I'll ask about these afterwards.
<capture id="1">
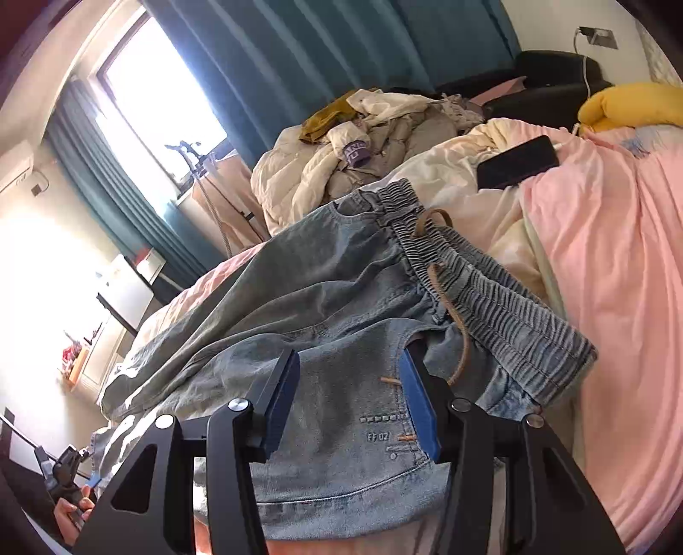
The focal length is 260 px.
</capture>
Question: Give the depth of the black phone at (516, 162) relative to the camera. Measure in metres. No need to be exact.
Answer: 0.31 m.

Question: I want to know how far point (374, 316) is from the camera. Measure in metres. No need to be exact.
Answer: 0.27 m.

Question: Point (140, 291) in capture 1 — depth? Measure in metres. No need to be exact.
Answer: 1.15 m.

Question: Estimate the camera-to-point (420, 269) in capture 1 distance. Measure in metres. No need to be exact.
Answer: 0.26 m.

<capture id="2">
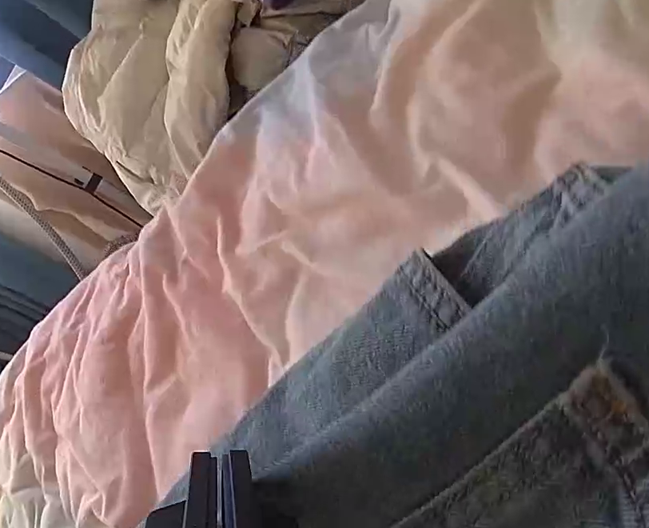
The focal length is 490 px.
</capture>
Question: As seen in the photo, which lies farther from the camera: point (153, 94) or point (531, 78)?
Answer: Point (153, 94).

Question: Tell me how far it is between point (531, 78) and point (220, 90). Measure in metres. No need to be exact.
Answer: 0.60 m.

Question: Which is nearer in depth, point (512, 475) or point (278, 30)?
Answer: Point (512, 475).

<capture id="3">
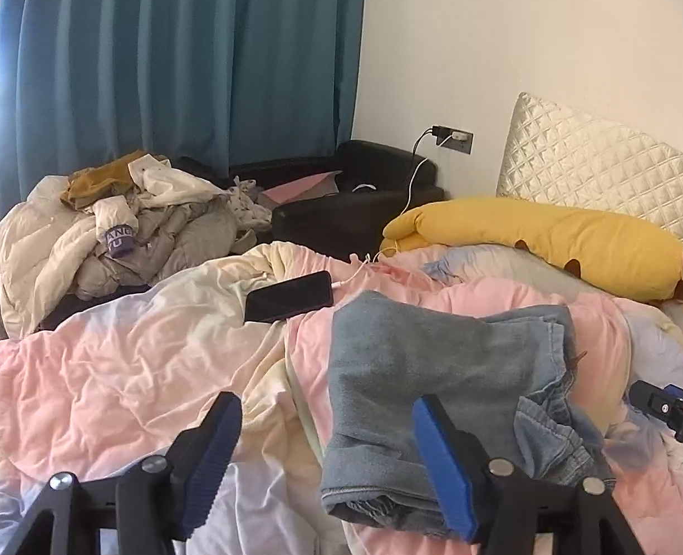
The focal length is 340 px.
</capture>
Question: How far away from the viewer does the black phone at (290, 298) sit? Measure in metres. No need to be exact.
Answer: 0.54 m.

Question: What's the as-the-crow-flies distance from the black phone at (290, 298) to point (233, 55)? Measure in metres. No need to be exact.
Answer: 1.24 m.

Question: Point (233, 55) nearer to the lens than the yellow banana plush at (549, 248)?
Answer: No.

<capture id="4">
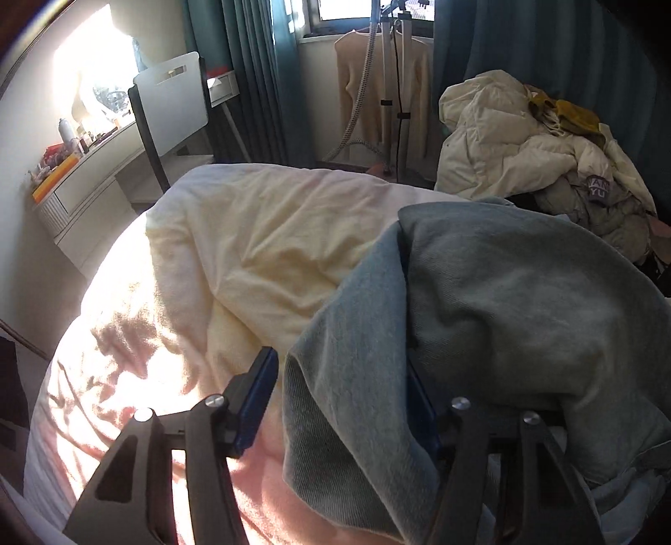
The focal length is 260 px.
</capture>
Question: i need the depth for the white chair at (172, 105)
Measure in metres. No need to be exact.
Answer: 0.58 m.

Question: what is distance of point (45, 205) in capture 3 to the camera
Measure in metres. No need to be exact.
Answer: 0.80 m.

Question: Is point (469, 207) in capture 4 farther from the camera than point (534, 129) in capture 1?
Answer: No.

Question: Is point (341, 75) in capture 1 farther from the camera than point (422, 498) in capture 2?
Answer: Yes.

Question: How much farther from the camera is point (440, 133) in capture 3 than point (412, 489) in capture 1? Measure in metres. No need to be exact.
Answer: 1.09 m.

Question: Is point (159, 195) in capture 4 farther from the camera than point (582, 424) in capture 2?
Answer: Yes.

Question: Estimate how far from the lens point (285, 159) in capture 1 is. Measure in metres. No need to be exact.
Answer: 0.99 m.

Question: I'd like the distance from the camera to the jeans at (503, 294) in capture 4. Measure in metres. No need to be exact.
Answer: 0.13 m.

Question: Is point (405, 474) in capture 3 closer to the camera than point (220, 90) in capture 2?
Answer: Yes.

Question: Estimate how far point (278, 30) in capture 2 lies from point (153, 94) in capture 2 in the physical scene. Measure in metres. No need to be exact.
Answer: 0.26 m.

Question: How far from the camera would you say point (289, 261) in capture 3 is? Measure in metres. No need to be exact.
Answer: 0.60 m.

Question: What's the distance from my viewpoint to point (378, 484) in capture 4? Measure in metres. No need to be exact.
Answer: 0.07 m.

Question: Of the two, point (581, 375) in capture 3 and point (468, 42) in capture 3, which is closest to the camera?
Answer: Point (581, 375) in capture 3.

